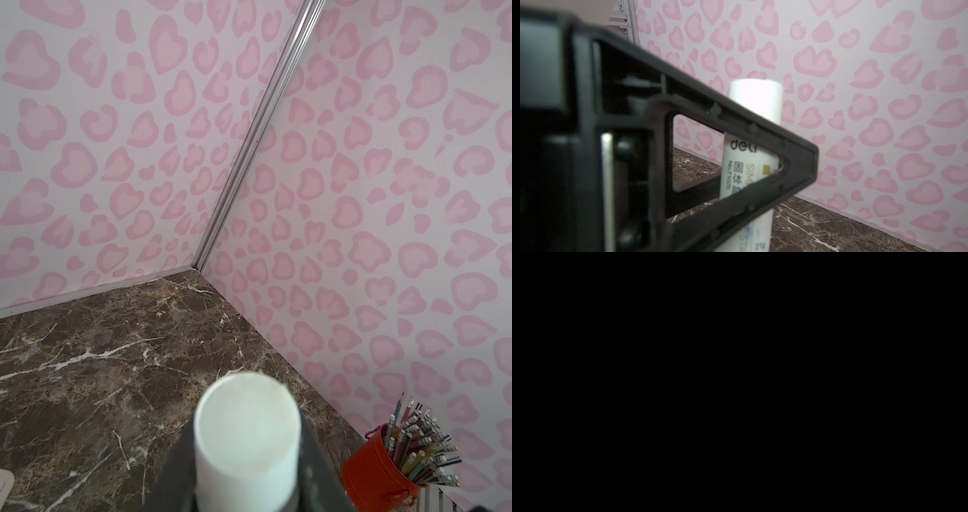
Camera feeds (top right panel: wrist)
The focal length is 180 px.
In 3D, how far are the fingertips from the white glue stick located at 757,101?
2.8 inches.
